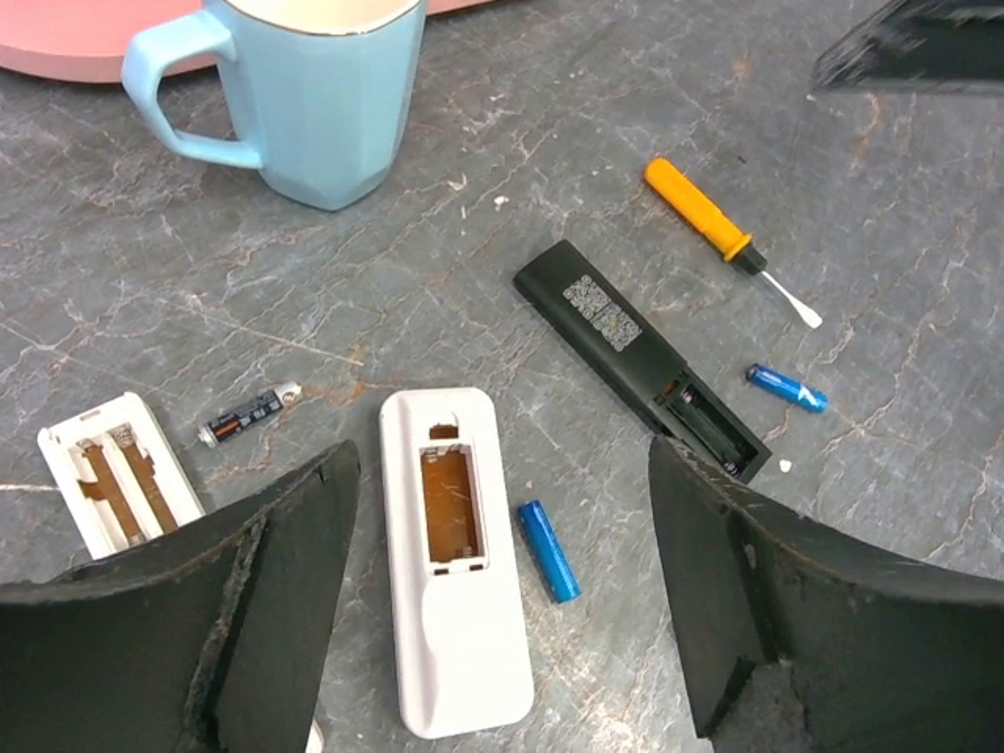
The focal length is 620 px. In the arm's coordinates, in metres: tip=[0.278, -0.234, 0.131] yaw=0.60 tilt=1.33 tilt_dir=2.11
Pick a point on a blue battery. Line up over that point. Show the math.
Blue battery: pixel (559, 576)
Where the gripper would land: (446, 541)
Offset right in the picture ≈ 0.047 m
Offset up in the picture ≈ -0.011 m
Picture right, in the arm's axes = (cos(yaw), sin(yaw)) = (cos(0.60), sin(0.60)) = (0.825, 0.565)
Picture up, in the arm's axes = (-sin(yaw), cos(yaw)) = (-0.565, 0.825)
Move = offset right × picture right + offset up × picture up = 0.047 × (0.825, 0.565) + (-0.011) × (-0.565, 0.825) = (0.045, 0.017) m
Target = tip + move = (0.278, -0.234) + (0.045, 0.017) = (0.323, -0.217) m
Distance to move = √(0.045² + 0.017²) = 0.048 m
Lined up to begin with (within 0.02 m)? 0.048 ≥ 0.02, so no
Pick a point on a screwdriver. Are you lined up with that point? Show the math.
Screwdriver: pixel (670, 184)
Where the gripper would land: (446, 541)
Offset right in the picture ≈ 0.121 m
Offset up in the picture ≈ 0.205 m
Picture right, in the arm's axes = (cos(yaw), sin(yaw)) = (cos(0.60), sin(0.60)) = (0.825, 0.565)
Picture up, in the arm's axes = (-sin(yaw), cos(yaw)) = (-0.565, 0.825)
Move = offset right × picture right + offset up × picture up = 0.121 × (0.825, 0.565) + 0.205 × (-0.565, 0.825) = (-0.016, 0.237) m
Target = tip + move = (0.278, -0.234) + (-0.016, 0.237) = (0.262, 0.003) m
Distance to move = √((-0.016)² + 0.237²) = 0.238 m
Lined up (within 0.02 m)? 0.238 ≥ 0.02, so no
